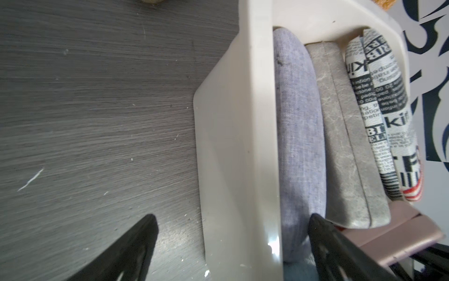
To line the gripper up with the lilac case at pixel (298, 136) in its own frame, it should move 0.04 metres to the right and 0.04 metres up.
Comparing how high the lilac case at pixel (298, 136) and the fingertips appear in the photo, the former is higher.
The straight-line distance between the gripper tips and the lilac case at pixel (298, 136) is 0.07 metres.
